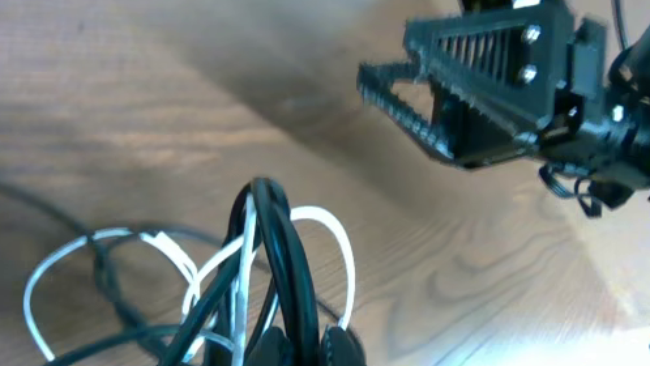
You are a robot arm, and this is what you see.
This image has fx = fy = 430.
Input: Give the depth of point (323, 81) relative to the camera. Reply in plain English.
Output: About 50.2 centimeters from the camera.
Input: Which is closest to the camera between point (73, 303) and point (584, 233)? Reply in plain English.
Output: Point (73, 303), by the look of it.
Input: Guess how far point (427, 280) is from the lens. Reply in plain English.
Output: Somewhere near 45.3 centimeters.
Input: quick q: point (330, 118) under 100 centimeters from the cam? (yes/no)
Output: yes
